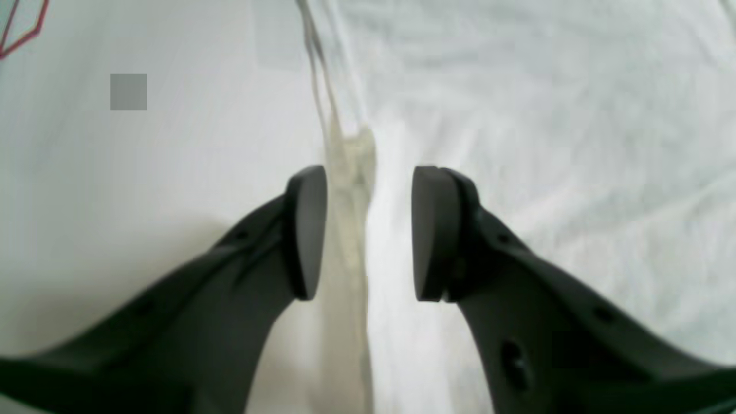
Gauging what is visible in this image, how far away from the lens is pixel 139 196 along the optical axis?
17.4 cm

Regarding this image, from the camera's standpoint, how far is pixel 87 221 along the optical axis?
0.171 meters
